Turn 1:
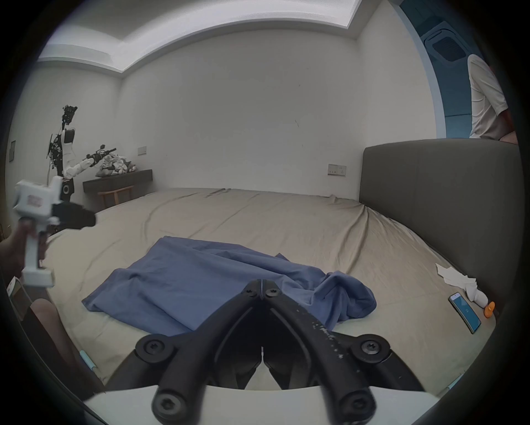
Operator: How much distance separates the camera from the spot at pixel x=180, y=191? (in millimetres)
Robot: 1298 mm
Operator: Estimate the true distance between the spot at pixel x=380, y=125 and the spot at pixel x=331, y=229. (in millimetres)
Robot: 1276 mm
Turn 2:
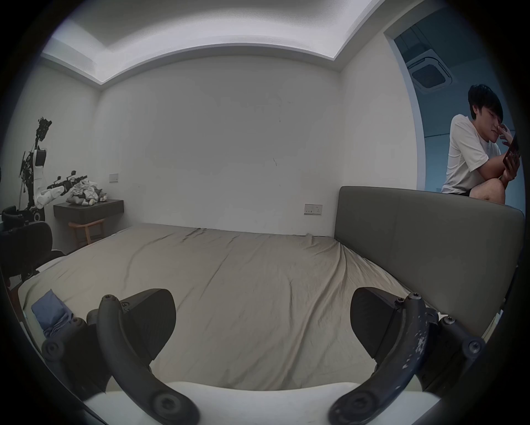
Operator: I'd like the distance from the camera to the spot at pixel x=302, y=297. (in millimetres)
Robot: 571 mm
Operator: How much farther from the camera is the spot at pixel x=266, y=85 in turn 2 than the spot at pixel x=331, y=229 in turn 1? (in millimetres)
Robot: 517 mm
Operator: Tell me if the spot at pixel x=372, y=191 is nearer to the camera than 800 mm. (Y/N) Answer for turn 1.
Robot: N
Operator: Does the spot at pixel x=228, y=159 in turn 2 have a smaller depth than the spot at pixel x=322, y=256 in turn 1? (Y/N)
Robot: N
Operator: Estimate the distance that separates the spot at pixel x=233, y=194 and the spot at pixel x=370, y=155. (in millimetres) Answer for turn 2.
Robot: 1172 mm
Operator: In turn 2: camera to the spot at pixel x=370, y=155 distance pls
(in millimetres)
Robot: 959 mm
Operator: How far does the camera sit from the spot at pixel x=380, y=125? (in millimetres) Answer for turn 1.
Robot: 1077 mm
